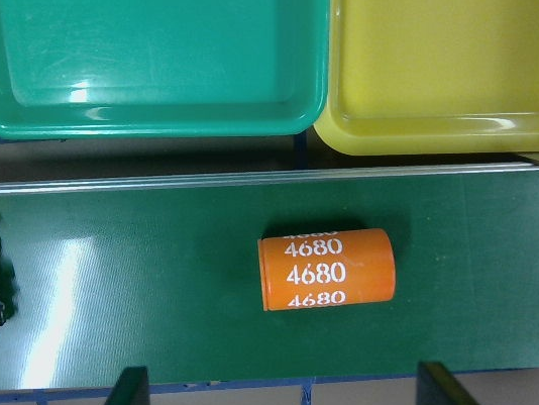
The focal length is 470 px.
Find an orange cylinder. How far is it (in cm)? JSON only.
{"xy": [325, 269], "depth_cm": 28.6}
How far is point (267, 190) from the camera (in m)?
0.30
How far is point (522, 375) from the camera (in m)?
0.43
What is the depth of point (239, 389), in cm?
43.0
